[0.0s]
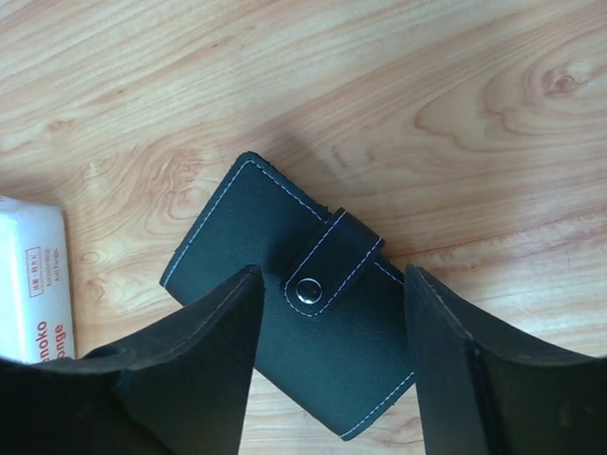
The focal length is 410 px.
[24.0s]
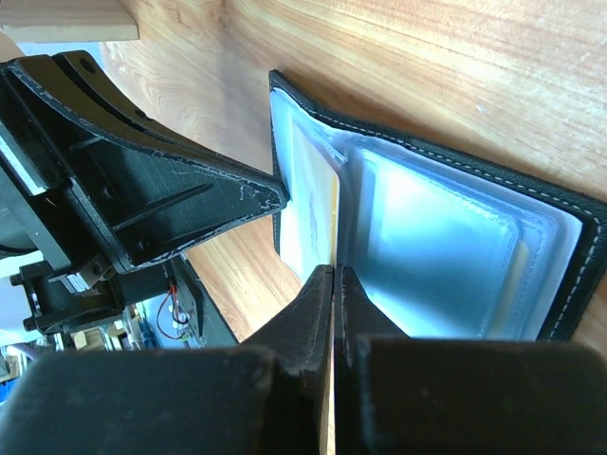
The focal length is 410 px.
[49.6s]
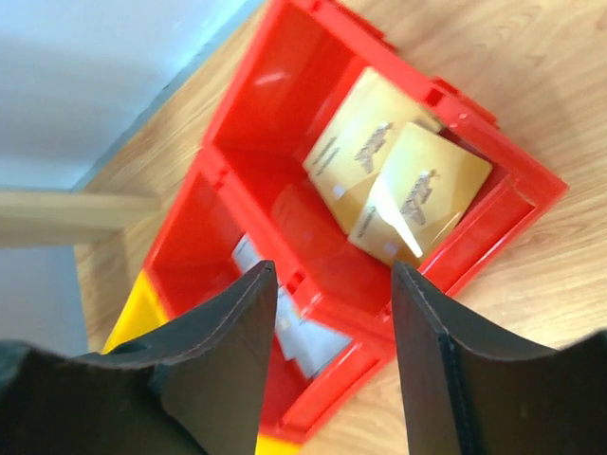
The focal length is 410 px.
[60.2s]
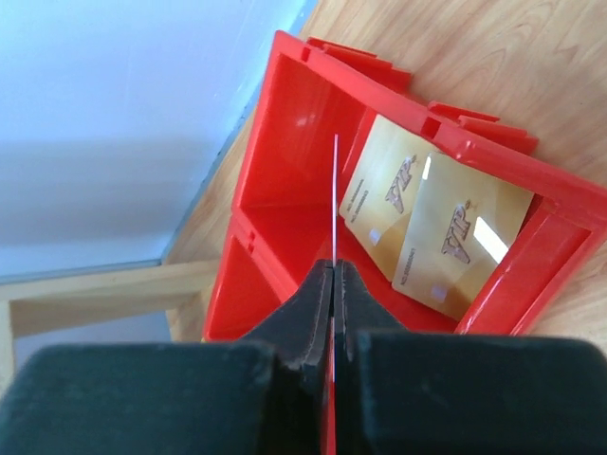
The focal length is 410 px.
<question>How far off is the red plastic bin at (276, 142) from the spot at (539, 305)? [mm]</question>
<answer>170mm</answer>
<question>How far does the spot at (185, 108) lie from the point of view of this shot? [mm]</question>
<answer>422mm</answer>
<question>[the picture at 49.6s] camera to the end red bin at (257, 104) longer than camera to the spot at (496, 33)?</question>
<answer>Yes</answer>
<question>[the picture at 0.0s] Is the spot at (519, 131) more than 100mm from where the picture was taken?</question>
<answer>Yes</answer>
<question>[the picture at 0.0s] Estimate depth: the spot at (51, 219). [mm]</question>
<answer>207mm</answer>
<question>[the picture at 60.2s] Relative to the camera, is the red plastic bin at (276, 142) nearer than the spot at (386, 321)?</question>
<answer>No</answer>
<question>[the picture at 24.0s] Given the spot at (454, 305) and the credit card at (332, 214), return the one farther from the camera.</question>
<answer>The credit card at (332, 214)</answer>
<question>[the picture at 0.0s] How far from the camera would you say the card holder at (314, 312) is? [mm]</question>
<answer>151mm</answer>
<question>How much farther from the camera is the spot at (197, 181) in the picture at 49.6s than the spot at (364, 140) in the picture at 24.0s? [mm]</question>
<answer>149mm</answer>
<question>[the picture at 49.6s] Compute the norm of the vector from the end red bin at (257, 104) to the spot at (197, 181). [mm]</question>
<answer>68mm</answer>
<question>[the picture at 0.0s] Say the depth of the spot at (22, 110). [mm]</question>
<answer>209mm</answer>
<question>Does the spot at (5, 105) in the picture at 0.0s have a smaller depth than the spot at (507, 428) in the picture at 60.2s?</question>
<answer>No</answer>
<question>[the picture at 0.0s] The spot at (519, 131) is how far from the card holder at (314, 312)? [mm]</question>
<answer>97mm</answer>
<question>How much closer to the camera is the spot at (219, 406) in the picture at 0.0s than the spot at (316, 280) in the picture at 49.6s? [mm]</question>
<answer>119mm</answer>
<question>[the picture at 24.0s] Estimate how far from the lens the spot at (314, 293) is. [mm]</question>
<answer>111mm</answer>
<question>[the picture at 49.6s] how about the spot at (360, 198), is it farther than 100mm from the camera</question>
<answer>Yes</answer>
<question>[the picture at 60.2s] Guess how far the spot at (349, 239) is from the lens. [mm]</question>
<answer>277mm</answer>
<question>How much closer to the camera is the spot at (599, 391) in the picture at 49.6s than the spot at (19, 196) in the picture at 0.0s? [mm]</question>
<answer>188mm</answer>
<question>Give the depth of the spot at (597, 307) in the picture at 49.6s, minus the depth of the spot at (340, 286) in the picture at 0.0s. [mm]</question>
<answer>43mm</answer>
